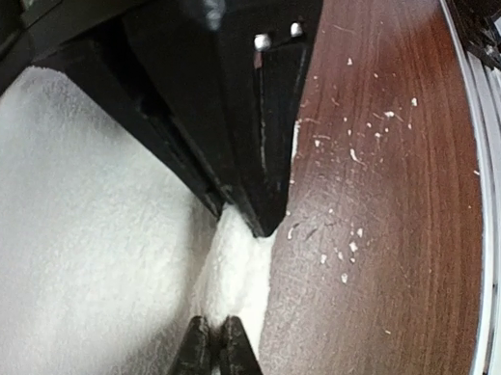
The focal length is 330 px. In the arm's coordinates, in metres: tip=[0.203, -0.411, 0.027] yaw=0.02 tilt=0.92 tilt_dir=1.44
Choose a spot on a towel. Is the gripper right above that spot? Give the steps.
Towel: at (59, 259)
Spot straight below the gripper: (207, 330)
Offset right in the picture: about -0.056 m
Offset up in the picture: about 0.021 m
Picture right, in the arm's axes = (cos(yaw), sin(yaw)) = (cos(0.02), sin(0.02)) = (1.000, 0.020)
Picture up, in the arm's axes = (-sin(yaw), cos(yaw)) = (-0.020, 1.000)
Move = offset right * picture right + offset up * picture up = -0.056 * (1.000, 0.020) + 0.021 * (-0.020, 1.000) = (-0.056, 0.020) m
Target = tip + move = (0.203, -0.411) + (-0.056, 0.020) = (0.147, -0.391) m
Distance to move = sqrt((-0.056)^2 + 0.020^2) = 0.059 m
Lined up (within 0.02 m)? 0.059 >= 0.02, so no
